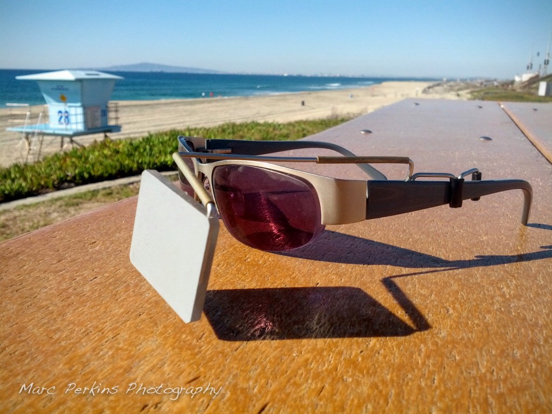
Prompt: I'd like the distance from the camera to the spot at pixel [330, 184]. In meters, please. Roughly is fine. Answer in JSON.
Response: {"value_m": 0.28}

Prompt: The sunglasses lens located at [267, 207] is how far from the camera? In meters, please. Roughly is fine. Answer in JSON.
Response: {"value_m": 0.30}

Prompt: Which of the sunglasses or the sunglasses temple arm located at [287, 146] is the shorter distance from the camera? Answer in JSON.
Response: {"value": "sunglasses"}

Prompt: Estimate depth: the spot at pixel [339, 305]. In meters, please. Roughly is fine. Answer in JSON.
Response: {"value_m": 0.28}

Prompt: If you stretched a string from the sunglasses located at [311, 197] straight to the sunglasses temple arm located at [287, 146], how long would it be? In meters, please. Roughly is fine. Answer in JSON.
Response: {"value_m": 0.14}

Prompt: Would you say the spot at pixel [399, 340] sits under 0.2 m away from the camera? Answer in JSON.
Response: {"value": false}

Prompt: Is the spot at pixel [528, 297] in excess of 0.62 m from the lens? Answer in JSON.
Response: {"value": false}

